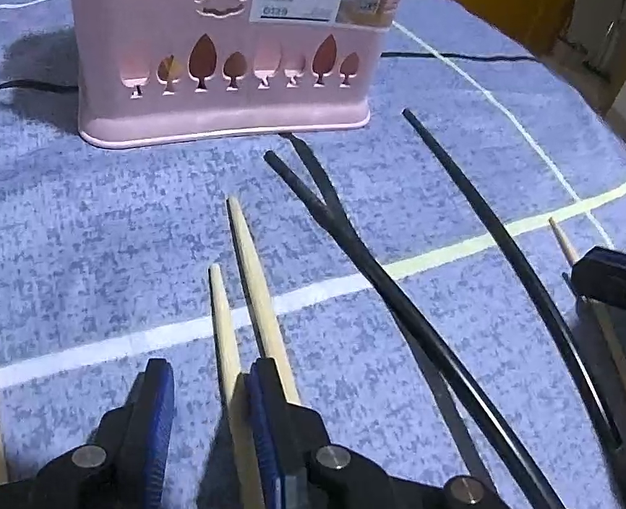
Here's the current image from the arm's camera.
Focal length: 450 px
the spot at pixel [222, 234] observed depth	6.2 inches
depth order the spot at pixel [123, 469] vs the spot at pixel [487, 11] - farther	The spot at pixel [487, 11]
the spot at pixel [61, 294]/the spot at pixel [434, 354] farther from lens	The spot at pixel [434, 354]
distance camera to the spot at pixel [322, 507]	2.7 inches
